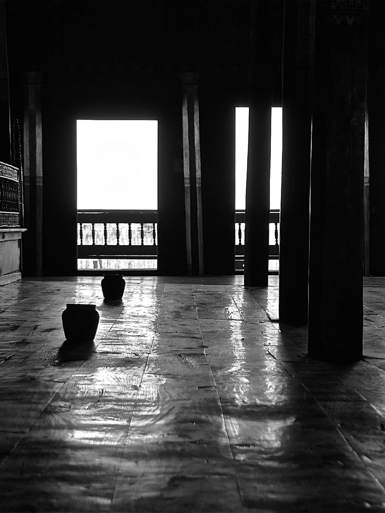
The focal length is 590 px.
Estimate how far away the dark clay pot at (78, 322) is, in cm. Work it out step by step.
Edge pixels: (61, 317), (99, 317)
Physical size ≈ 25.5 cm
Size in pixels = 99 - 61 = 38 px
Distance from the camera = focal length × physical size / size in pixels = 590 × 25.5 / 38 = 395.9 cm
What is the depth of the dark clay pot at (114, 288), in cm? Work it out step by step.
Edge pixels: (113, 274), (113, 300)
Physical size ≈ 28.3 cm
Size in pixels = 300 - 274 = 26 px
Distance from the camera = focal length × physical size / size in pixels = 590 × 28.3 / 26 = 642.2 cm
